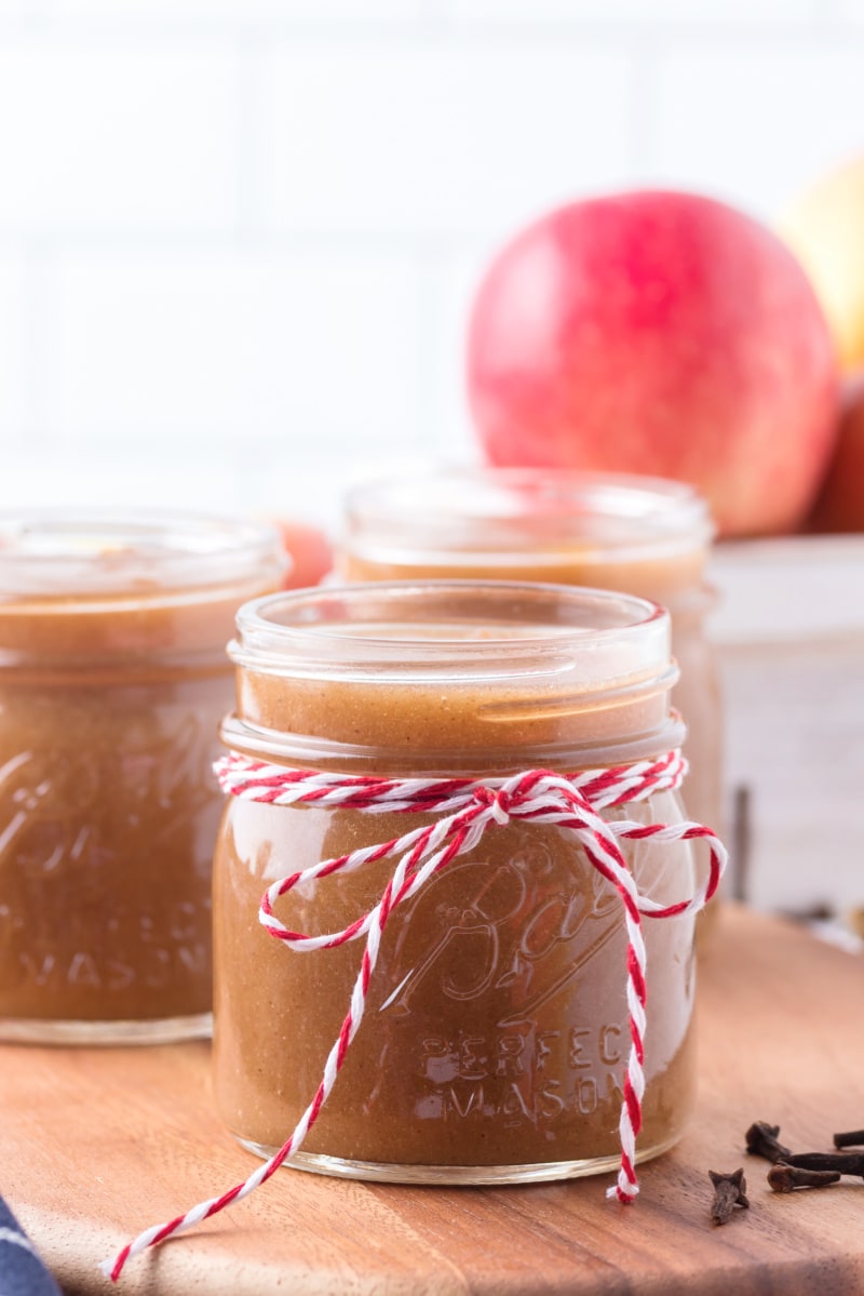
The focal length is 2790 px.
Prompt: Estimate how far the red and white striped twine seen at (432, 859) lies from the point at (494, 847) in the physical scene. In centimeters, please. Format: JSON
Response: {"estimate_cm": 1.1}

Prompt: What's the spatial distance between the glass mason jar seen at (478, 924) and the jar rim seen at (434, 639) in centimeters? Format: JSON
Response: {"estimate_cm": 4.7}

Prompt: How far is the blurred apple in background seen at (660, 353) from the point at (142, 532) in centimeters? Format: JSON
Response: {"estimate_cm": 13.4}

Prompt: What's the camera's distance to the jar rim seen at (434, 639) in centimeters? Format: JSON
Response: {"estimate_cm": 42.9}

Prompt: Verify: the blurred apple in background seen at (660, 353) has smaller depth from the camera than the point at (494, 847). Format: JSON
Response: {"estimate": false}

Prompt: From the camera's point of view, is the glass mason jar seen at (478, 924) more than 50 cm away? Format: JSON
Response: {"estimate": false}

